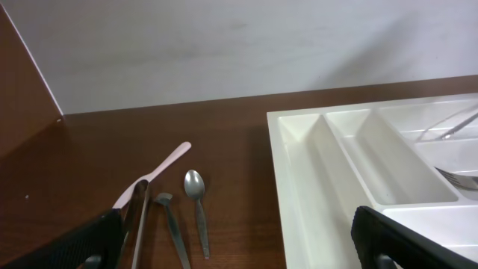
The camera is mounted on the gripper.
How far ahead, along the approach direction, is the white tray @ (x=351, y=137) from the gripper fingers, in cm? About 30.0 cm
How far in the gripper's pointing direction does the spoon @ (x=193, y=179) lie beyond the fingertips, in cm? About 20.0 cm
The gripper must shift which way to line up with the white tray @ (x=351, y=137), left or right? Right
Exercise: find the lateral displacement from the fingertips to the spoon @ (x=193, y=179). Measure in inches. 2.5 in left
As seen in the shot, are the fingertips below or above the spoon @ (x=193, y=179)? Below
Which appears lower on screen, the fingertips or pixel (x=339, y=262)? Pixel (x=339, y=262)
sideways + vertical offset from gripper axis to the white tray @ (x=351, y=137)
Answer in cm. 19.1 cm right and 11.4 cm down
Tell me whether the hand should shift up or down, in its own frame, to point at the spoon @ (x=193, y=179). Down
